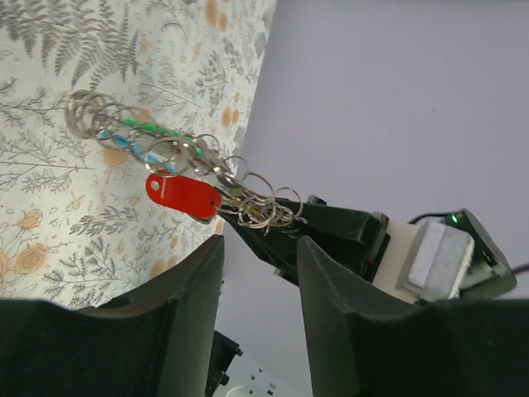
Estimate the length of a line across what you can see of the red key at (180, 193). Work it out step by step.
Real size ≈ 4.7 cm
Edges: (147, 182), (219, 206)
Size in pixels = sqrt((219 - 147)^2 + (206 - 182)^2) = 76 px
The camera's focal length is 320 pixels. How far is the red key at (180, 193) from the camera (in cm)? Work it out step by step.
Distance = focal length * real size / size in pixels = 320 * 4.7 / 76 = 19.8 cm
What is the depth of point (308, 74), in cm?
75.9
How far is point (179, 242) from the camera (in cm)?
55.4
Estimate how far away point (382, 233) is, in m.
0.220
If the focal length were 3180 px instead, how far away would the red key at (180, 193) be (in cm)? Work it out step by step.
Distance = focal length * real size / size in pixels = 3180 * 4.7 / 76 = 196.7 cm
